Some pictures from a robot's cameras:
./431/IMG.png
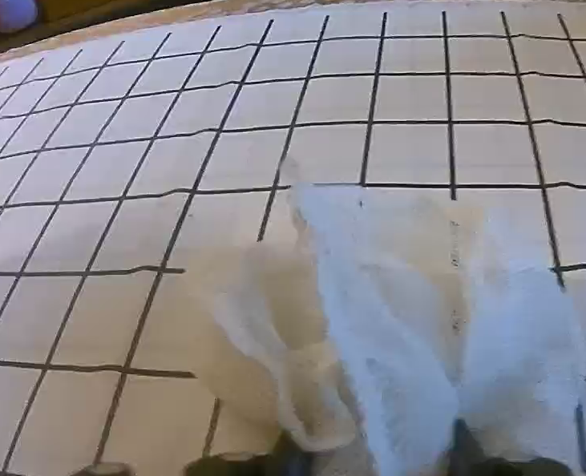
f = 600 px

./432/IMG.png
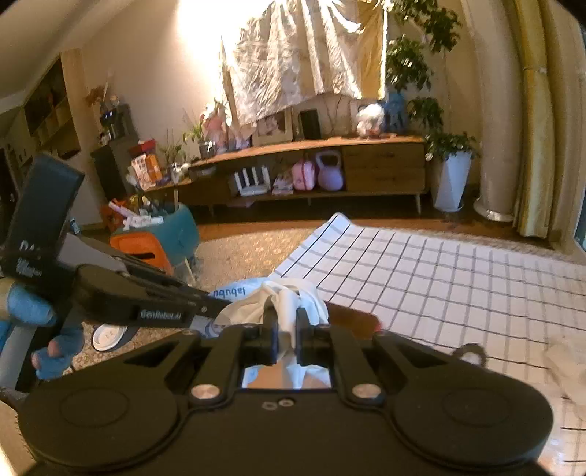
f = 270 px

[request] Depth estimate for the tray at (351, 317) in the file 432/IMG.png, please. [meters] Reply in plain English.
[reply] Its depth is about 0.348 m.
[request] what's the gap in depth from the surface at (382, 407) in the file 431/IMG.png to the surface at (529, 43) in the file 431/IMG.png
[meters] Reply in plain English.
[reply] Around 0.209 m deeper.
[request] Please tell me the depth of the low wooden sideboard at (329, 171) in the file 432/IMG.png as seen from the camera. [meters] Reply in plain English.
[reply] About 1.680 m from the camera.
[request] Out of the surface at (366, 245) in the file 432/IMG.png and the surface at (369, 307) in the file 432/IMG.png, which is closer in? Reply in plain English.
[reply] It's the surface at (369, 307) in the file 432/IMG.png.
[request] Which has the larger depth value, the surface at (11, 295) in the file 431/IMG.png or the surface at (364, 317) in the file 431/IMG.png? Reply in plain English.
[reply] The surface at (11, 295) in the file 431/IMG.png is further away.
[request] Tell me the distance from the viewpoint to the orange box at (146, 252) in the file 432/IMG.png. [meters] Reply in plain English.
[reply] That's 0.559 m.
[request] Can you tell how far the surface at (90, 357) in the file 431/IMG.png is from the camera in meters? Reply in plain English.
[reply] That's 0.214 m.
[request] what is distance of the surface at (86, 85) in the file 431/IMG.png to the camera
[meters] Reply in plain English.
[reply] About 0.381 m.
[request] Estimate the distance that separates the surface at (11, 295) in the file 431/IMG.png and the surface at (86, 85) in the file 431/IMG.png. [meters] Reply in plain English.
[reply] 0.185 m
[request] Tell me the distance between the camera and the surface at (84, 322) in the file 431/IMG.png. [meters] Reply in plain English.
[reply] It's about 0.228 m away.
